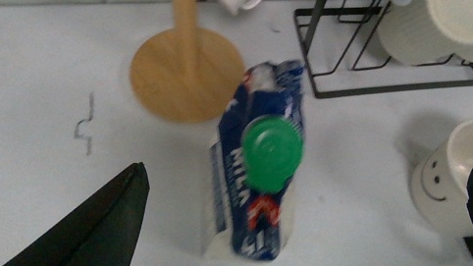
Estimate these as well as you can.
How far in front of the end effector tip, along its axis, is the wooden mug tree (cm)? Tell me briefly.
28.6 cm more.
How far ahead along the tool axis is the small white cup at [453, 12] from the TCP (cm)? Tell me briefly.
Roughly 23.5 cm ahead of the tips.
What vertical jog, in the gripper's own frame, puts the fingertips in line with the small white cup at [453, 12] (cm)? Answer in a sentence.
Move the gripper 4.1 cm down.
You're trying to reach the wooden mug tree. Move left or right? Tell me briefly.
Hmm, left.
